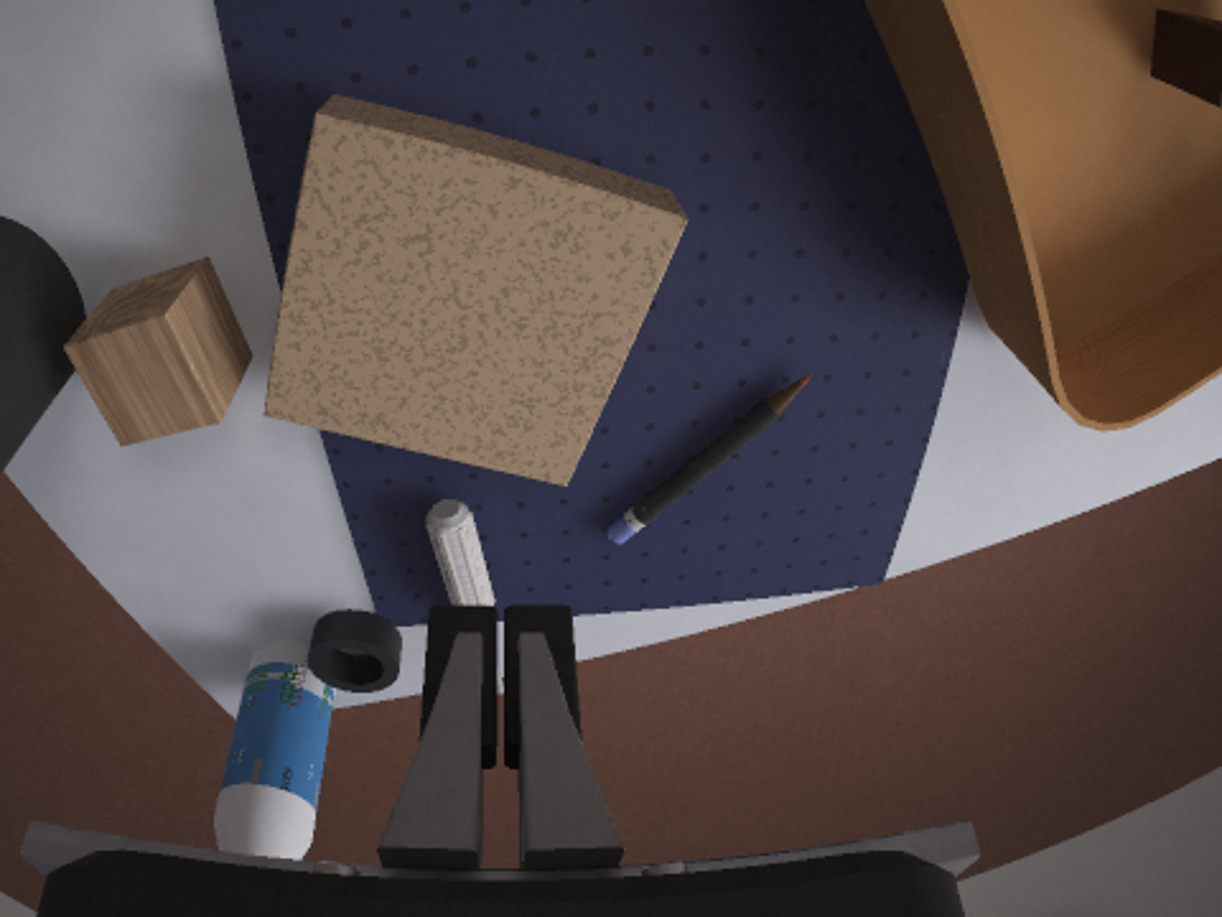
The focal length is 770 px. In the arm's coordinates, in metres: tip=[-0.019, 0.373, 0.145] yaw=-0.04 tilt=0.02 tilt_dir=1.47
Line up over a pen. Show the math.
Pen: at (703, 462)
Going straight down, the gripper lands at: (500, 253)
Error right in the picture: about 0.083 m
Error up in the picture: about -0.099 m
Picture right, in the arm's axes = (cos(yaw), sin(yaw)) = (cos(-0.04), sin(-0.04)) = (0.999, -0.040)
Picture up, in the arm's axes = (-sin(yaw), cos(yaw)) = (0.040, 0.999)
Move = error right * picture right + error up * picture up = 0.083 * (0.999, -0.040) + (-0.099) * (0.040, 0.999) = (0.079, -0.102) m
Target = tip + move = (-0.019, 0.373) + (0.079, -0.102) = (0.060, 0.271) m
Distance to move = sqrt(0.079^2 + (-0.102)^2) = 0.129 m
Already lined up (within 0.02 m)? 0.129 >= 0.02, so no
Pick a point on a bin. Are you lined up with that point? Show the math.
Bin: at (1116, 189)
Going straight down, the gripper lands at: (500, 253)
Error right in the picture: about 0.248 m
Error up in the picture: about 0.038 m
Picture right, in the arm's axes = (cos(yaw), sin(yaw)) = (cos(-0.04), sin(-0.04)) = (0.999, -0.040)
Picture up, in the arm's axes = (-sin(yaw), cos(yaw)) = (0.040, 0.999)
Move = error right * picture right + error up * picture up = 0.248 * (0.999, -0.040) + 0.038 * (0.040, 0.999) = (0.249, 0.028) m
Target = tip + move = (-0.019, 0.373) + (0.249, 0.028) = (0.230, 0.401) m
Distance to move = sqrt(0.249^2 + 0.028^2) = 0.251 m
Lined up (within 0.02 m)? 0.251 >= 0.02, so no
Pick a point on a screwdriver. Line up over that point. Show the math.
Screwdriver: at (459, 556)
Going straight down, the gripper lands at: (500, 253)
Error right in the picture: about -0.017 m
Error up in the picture: about -0.143 m
Picture right, in the arm's axes = (cos(yaw), sin(yaw)) = (cos(-0.04), sin(-0.04)) = (0.999, -0.040)
Picture up, in the arm's axes = (-sin(yaw), cos(yaw)) = (0.040, 0.999)
Move = error right * picture right + error up * picture up = -0.017 * (0.999, -0.040) + (-0.143) * (0.040, 0.999) = (-0.023, -0.142) m
Target = tip + move = (-0.019, 0.373) + (-0.023, -0.142) = (-0.042, 0.231) m
Distance to move = sqrt((-0.023)^2 + (-0.142)^2) = 0.144 m
Already lined up (within 0.02 m)? 0.144 >= 0.02, so no
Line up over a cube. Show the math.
Cube: at (161, 352)
Going straight down, the gripper lands at: (500, 253)
Error right in the picture: about -0.112 m
Error up in the picture: about -0.025 m
Picture right, in the arm's axes = (cos(yaw), sin(yaw)) = (cos(-0.04), sin(-0.04)) = (0.999, -0.040)
Picture up, in the arm's axes = (-sin(yaw), cos(yaw)) = (0.040, 0.999)
Move = error right * picture right + error up * picture up = -0.112 * (0.999, -0.040) + (-0.025) * (0.040, 0.999) = (-0.113, -0.020) m
Target = tip + move = (-0.019, 0.373) + (-0.113, -0.020) = (-0.132, 0.353) m
Distance to move = sqrt((-0.113)^2 + (-0.020)^2) = 0.115 m
Already lined up (within 0.02 m)? 0.115 >= 0.02, so no
